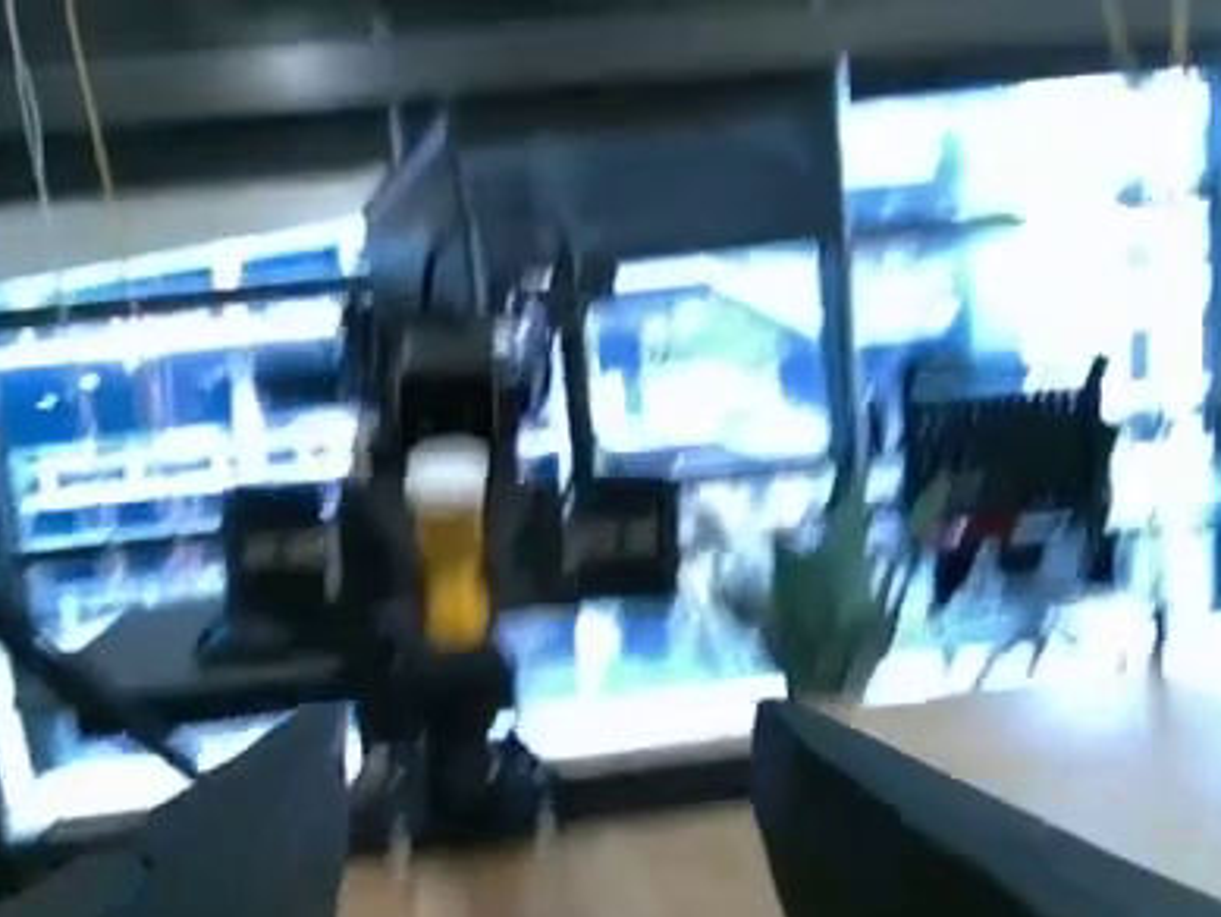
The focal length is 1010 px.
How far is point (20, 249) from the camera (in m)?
3.07
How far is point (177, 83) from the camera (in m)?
2.96
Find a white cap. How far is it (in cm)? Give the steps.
Pixel: (453, 456)
Edges: (409, 472), (488, 472)
Apparent size = 488 - 409 = 79 px
Real size: about 3.2 cm
Depth = focal length * real size / apparent size = 1010 * 3.2 / 79 = 40.9 cm
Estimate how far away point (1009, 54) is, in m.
3.09
